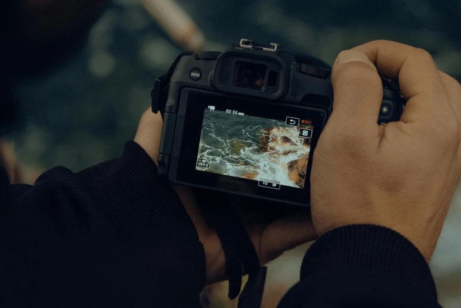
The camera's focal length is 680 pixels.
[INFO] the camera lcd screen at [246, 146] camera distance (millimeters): 371
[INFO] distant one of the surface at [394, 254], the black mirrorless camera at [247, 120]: black mirrorless camera at [247, 120]
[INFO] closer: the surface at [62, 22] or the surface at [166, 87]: surface at [166, 87]
